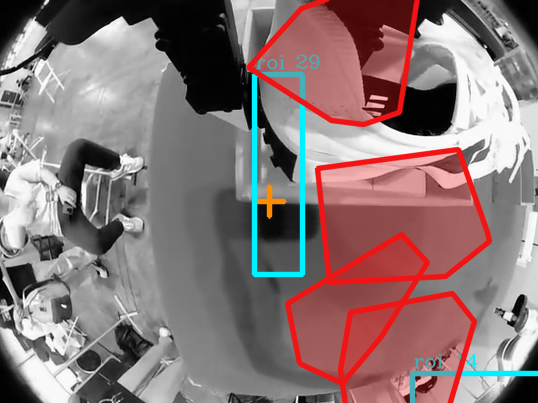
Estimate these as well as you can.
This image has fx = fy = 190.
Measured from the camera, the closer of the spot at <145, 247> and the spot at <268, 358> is the spot at <268, 358>.
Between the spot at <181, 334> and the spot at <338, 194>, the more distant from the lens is the spot at <181, 334>.
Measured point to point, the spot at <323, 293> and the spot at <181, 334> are 15.1 inches apart.
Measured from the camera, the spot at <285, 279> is 13.7 inches away.
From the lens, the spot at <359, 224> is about 13.1 inches away.
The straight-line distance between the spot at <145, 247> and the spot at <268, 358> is 47.8 inches.
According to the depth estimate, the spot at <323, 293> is 13.6 inches from the camera.
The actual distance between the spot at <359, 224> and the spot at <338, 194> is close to 6.8 inches.
